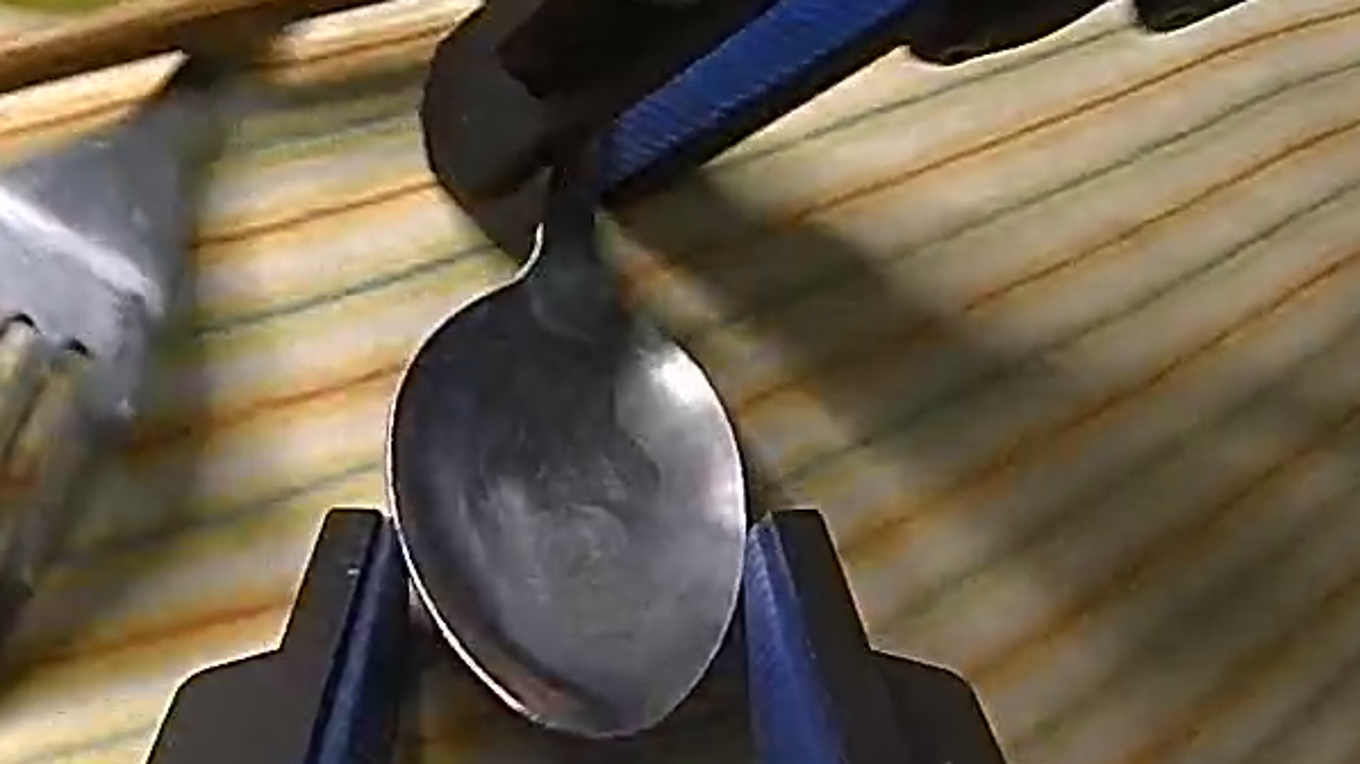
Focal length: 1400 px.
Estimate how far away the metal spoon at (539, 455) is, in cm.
12.7
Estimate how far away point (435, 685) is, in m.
0.121
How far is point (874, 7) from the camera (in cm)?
12.8
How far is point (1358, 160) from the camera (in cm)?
19.0
